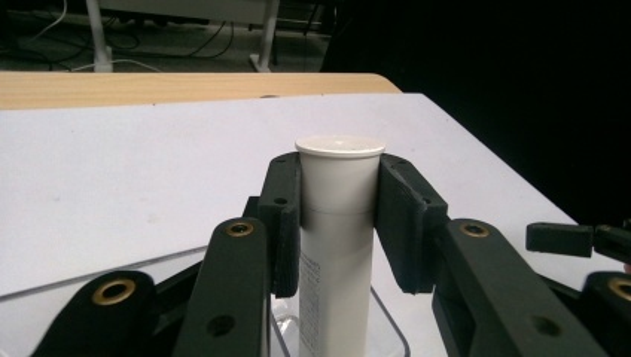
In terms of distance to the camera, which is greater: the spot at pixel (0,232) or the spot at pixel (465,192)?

The spot at pixel (465,192)

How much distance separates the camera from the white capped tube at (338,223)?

9.9 cm

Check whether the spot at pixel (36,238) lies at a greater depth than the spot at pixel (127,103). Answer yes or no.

No

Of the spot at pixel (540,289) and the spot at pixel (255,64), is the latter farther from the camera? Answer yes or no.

Yes

